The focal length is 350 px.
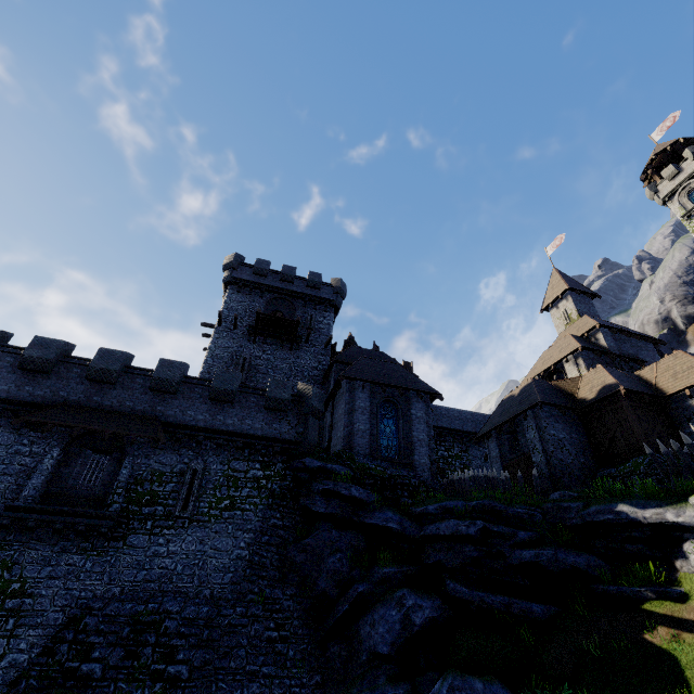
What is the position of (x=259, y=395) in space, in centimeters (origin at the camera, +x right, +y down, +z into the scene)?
(-503, 278, 1998)

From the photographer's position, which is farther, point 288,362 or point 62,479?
point 288,362

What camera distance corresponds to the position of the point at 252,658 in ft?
45.1

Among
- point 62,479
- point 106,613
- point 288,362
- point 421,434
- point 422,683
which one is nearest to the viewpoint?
point 422,683

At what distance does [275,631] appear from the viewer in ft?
47.3

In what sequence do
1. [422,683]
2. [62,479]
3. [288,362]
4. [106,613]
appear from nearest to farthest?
[422,683] < [106,613] < [62,479] < [288,362]

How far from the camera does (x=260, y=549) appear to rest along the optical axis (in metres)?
16.2

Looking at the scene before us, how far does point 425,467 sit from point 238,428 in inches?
434

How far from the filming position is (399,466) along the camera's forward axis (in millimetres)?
20328

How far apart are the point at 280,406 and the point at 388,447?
709 cm

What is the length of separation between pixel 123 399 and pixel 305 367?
13.7m

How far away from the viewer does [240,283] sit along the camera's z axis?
1231 inches

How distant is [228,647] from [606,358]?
3084 centimetres

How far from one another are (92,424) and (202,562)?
319 inches

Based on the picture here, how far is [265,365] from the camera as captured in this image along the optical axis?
2786cm

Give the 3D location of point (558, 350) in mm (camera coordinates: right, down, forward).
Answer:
(18080, 324, 29594)

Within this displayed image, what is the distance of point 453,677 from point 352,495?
26.2 feet

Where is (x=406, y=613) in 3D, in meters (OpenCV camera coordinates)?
(2.21, 9.94, 12.95)

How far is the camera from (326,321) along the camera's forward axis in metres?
32.2

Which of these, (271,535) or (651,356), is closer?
(271,535)

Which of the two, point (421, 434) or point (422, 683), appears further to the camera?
point (421, 434)

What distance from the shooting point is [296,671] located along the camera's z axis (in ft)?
45.2

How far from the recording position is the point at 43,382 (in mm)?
17203
